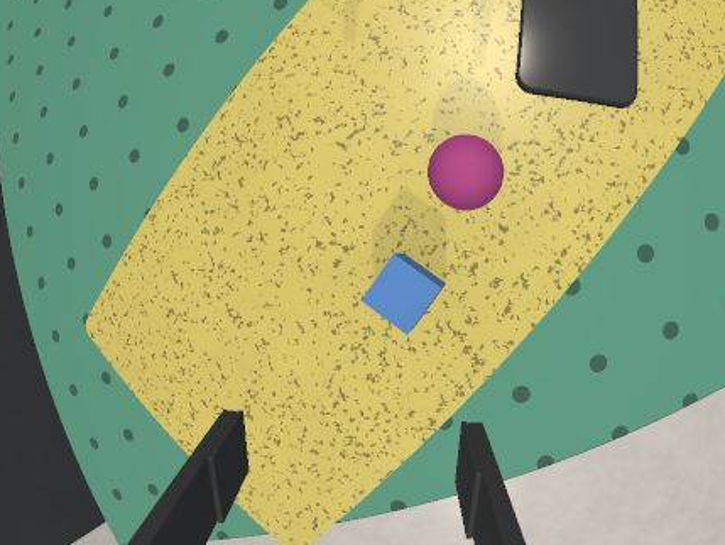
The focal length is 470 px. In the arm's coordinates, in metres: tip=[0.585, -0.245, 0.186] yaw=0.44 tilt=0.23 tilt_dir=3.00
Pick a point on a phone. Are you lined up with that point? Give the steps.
Phone: at (578, 19)
Where the gripper would land: (417, 351)
Error right in the picture ≈ 0.092 m
Error up in the picture ≈ 0.194 m
Picture right, in the arm's axes = (cos(yaw), sin(yaw)) = (cos(0.44), sin(0.44)) = (0.905, 0.426)
Picture up, in the arm's axes = (-sin(yaw), cos(yaw)) = (-0.426, 0.905)
Move = error right × picture right + error up × picture up = 0.092 × (0.905, 0.426) + 0.194 × (-0.426, 0.905) = (0.001, 0.215) m
Goal = tip + move = (0.585, -0.245) + (0.001, 0.215) = (0.586, -0.030) m
Distance to move = √(0.001² + 0.215²) = 0.215 m
Lined up (within 0.02 m)? 0.215 ≥ 0.02, so no
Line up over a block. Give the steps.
Block: at (403, 291)
Where the gripper would land: (417, 351)
Error right in the picture ≈ -0.005 m
Error up in the picture ≈ 0.037 m
Picture right, in the arm's axes = (cos(yaw), sin(yaw)) = (cos(0.44), sin(0.44)) = (0.905, 0.426)
Picture up, in the arm's axes = (-sin(yaw), cos(yaw)) = (-0.426, 0.905)
Move = error right × picture right + error up × picture up = -0.005 × (0.905, 0.426) + 0.037 × (-0.426, 0.905) = (-0.020, 0.031) m
Goal = tip + move = (0.585, -0.245) + (-0.020, 0.031) = (0.565, -0.214) m
Distance to move = √((-0.020)² + 0.031²) = 0.037 m
Lined up to begin with (within 0.02 m)? 0.037 ≥ 0.02, so no
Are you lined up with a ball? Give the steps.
Ball: at (465, 171)
Where the gripper would land: (417, 351)
Error right in the picture ≈ 0.026 m
Error up in the picture ≈ 0.096 m
Picture right, in the arm's axes = (cos(yaw), sin(yaw)) = (cos(0.44), sin(0.44)) = (0.905, 0.426)
Picture up, in the arm's axes = (-sin(yaw), cos(yaw)) = (-0.426, 0.905)
Move = error right × picture right + error up × picture up = 0.026 × (0.905, 0.426) + 0.096 × (-0.426, 0.905) = (-0.017, 0.098) m
Goal = tip + move = (0.585, -0.245) + (-0.017, 0.098) = (0.568, -0.147) m
Distance to move = √((-0.017)² + 0.098²) = 0.099 m
Lined up (within 0.02 m)? 0.099 ≥ 0.02, so no
